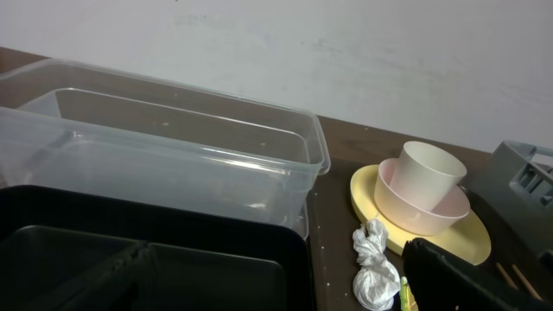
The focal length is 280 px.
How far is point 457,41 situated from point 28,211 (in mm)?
691

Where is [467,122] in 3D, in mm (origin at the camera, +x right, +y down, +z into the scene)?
(421, -76, 621)

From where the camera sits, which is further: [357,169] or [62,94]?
[357,169]

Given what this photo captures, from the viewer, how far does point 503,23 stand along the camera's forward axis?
0.518 metres

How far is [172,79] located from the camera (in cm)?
58.9

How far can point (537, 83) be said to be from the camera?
22.52 inches

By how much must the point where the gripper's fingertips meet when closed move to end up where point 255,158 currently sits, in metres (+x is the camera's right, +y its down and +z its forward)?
(-0.020, -0.032, 0.153)

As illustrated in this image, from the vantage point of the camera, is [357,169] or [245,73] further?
[245,73]

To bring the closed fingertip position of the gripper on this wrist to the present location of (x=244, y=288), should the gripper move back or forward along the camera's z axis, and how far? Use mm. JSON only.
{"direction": "forward", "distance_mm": 155}

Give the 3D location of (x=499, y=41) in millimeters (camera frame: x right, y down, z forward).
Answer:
(424, -220, 533)

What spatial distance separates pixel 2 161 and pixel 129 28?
0.381 meters

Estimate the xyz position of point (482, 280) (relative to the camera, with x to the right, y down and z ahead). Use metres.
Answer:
(0.047, 0.029, 0.065)

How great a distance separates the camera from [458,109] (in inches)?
23.83

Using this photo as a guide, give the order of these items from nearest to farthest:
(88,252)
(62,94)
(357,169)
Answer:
(88,252) < (62,94) < (357,169)

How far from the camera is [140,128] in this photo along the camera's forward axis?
0.374m

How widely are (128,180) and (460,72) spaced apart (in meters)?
0.624

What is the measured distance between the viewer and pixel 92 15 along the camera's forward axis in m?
0.530

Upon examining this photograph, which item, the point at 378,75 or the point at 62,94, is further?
the point at 378,75

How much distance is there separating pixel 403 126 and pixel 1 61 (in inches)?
31.68

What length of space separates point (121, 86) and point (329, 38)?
37.7 cm

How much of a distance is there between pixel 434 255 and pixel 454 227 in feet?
1.197

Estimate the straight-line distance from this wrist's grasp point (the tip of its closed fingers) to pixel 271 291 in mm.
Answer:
181

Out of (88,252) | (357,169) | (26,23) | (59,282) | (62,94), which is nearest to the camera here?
(59,282)

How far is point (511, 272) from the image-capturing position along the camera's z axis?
33.8cm

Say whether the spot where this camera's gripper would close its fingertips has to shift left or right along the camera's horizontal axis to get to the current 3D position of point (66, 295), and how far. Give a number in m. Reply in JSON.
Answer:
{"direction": "left", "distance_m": 0.045}

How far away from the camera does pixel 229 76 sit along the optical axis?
582 millimetres

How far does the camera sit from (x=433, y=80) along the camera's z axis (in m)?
0.574
